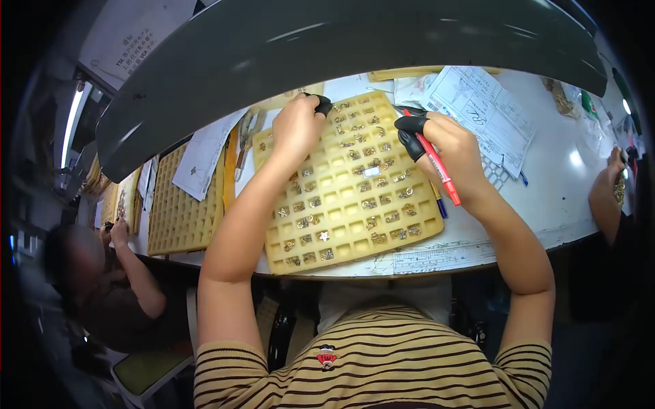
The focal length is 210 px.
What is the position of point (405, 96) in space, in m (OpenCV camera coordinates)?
(0.128, -0.189, 0.310)

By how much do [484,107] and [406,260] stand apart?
0.298 m

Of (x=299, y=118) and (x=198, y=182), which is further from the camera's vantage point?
(x=198, y=182)

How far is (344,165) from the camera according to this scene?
0.311 m

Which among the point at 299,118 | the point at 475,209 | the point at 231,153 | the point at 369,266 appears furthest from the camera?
the point at 231,153

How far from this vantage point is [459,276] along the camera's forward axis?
2.079ft

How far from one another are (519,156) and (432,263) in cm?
24.6

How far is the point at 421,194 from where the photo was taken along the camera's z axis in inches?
10.76

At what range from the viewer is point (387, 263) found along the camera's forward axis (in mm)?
274

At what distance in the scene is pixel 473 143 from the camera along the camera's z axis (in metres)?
0.181

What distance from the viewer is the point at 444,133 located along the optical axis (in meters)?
0.175

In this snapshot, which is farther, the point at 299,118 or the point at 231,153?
the point at 231,153

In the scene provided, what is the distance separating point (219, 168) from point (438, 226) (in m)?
0.368

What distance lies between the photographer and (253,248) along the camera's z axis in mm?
257

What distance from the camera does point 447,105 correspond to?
0.937 feet

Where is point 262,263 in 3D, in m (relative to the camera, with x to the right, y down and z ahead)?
(-0.106, 0.090, 0.306)

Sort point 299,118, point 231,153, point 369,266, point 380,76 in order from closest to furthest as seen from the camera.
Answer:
point 299,118 → point 369,266 → point 380,76 → point 231,153

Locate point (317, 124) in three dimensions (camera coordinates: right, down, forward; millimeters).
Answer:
(-18, -113, 276)

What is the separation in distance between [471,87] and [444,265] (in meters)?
0.302

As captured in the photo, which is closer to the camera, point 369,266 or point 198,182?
point 369,266

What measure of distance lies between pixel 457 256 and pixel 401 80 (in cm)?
31.3

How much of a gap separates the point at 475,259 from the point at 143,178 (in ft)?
2.684

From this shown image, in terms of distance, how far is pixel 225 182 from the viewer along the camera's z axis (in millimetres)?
338
